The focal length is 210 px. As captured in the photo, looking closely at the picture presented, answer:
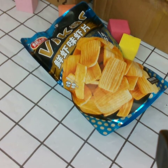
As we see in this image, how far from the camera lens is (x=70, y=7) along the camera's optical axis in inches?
16.33

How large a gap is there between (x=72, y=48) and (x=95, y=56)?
42 mm

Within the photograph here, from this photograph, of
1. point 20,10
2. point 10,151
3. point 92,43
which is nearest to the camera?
point 10,151

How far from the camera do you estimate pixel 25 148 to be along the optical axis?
290mm

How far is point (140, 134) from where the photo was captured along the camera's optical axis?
0.32 meters

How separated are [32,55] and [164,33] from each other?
240mm

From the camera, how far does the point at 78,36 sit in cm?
35.1

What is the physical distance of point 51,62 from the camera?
13.69 inches

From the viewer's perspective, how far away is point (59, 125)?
313mm

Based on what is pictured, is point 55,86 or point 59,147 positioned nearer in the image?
point 59,147

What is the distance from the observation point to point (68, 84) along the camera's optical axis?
1.078ft

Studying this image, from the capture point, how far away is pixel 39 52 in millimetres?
360

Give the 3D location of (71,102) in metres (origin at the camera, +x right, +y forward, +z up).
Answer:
(-0.020, 0.337, -0.029)

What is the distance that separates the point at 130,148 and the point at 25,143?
148 millimetres

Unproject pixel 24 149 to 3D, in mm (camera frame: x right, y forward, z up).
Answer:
(-81, 289, -89)

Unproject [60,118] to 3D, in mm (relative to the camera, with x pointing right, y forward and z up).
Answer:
(-35, 320, -52)

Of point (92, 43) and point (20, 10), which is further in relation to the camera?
point (20, 10)

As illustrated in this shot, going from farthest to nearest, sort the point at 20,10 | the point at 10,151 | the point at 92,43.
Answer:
the point at 20,10, the point at 92,43, the point at 10,151

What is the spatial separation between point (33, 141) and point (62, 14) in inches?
9.29

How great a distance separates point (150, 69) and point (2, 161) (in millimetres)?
289

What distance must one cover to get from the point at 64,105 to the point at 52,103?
0.02 m

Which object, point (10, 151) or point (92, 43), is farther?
point (92, 43)

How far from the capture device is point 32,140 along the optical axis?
0.974 feet
